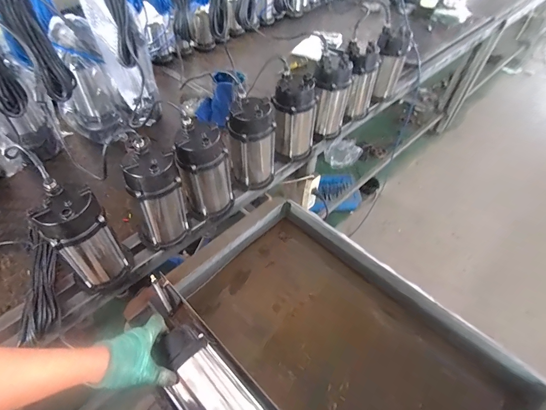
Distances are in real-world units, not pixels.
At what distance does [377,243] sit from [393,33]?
1120mm

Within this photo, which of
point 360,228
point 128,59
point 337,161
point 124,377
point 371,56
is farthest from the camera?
point 337,161

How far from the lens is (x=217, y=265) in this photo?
84.7 centimetres

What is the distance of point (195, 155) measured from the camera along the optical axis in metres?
0.71

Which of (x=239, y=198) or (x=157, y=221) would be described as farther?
(x=239, y=198)

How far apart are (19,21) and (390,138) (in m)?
2.35

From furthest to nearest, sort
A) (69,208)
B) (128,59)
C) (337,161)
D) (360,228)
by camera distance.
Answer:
1. (337,161)
2. (360,228)
3. (128,59)
4. (69,208)

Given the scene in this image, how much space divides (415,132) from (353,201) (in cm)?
78.5

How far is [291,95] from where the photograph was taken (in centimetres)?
91.6

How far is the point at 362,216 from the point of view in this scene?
79.31 inches

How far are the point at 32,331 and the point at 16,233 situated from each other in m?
0.35

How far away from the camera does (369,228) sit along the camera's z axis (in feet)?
6.47

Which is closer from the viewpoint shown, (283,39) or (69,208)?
(69,208)

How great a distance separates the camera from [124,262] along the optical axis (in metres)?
0.71

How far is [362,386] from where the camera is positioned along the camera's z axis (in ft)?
2.92

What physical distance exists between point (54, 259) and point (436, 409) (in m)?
0.97

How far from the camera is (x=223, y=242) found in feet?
2.72

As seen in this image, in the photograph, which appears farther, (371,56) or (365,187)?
(365,187)

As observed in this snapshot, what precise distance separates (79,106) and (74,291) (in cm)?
64.9

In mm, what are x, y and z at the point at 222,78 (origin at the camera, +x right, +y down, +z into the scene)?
(-224, -552, 1321)

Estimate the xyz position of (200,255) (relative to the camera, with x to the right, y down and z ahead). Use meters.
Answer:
(-0.196, 0.133, 0.795)

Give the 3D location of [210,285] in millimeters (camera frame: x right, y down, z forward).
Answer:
(-176, 223, 832)

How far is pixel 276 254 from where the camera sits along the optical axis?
108.8 cm
